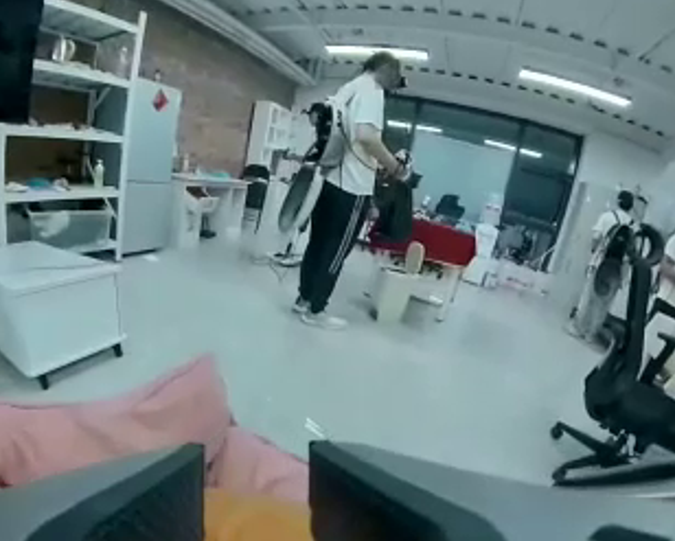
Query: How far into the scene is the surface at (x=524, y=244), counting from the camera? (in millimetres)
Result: 5046 millimetres, roughly.
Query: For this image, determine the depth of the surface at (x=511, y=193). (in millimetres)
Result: Depth: 4969 millimetres.
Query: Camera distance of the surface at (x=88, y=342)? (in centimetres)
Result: About 111.0 centimetres from the camera.
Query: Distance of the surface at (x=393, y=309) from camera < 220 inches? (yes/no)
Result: yes
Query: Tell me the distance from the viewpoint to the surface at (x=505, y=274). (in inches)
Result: 191.6 inches, roughly.
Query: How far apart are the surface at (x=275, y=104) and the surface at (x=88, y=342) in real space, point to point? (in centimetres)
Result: Estimated: 439.4 centimetres.
